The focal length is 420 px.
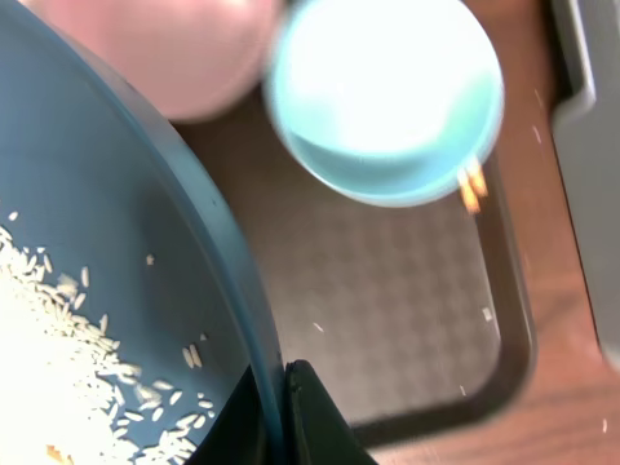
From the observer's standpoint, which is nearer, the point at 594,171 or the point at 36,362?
the point at 36,362

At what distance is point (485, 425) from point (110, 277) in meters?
0.235

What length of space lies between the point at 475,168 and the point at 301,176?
0.351 feet

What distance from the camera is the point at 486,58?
224 millimetres

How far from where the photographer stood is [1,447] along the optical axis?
132mm

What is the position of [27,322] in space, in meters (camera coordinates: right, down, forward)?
(-0.090, 0.029, 0.126)

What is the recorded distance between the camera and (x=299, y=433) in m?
0.062

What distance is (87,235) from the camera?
4.67 inches

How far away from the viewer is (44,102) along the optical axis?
107 mm

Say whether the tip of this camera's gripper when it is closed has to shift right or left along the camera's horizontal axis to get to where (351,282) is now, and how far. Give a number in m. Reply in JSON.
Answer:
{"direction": "right", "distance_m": 0.034}

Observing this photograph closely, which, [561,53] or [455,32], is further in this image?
[561,53]

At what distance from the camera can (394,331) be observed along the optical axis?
0.260 metres

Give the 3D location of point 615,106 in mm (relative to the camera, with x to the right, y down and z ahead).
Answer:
(162, -67, 236)

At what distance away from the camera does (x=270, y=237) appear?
9.94 inches

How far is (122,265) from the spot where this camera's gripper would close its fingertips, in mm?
57

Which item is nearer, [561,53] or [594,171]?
[594,171]

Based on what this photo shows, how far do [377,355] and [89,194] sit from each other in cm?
19.6

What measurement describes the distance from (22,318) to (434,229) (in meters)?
0.220

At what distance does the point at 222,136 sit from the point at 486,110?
0.147 m

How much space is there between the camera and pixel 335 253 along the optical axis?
257 mm

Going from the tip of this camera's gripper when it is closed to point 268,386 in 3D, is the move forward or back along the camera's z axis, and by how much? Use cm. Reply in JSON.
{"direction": "back", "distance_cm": 2.7}

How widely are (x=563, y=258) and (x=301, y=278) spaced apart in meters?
0.166

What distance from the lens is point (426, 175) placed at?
9.21 inches

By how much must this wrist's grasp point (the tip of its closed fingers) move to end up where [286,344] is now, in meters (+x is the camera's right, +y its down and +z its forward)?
(-0.005, 0.033, 0.156)

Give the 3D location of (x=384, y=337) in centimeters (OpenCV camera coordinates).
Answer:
(4.4, 6.4, 25.9)

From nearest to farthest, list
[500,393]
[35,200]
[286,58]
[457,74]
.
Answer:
[35,200]
[286,58]
[457,74]
[500,393]

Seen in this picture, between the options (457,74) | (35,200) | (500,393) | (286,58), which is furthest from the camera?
(500,393)
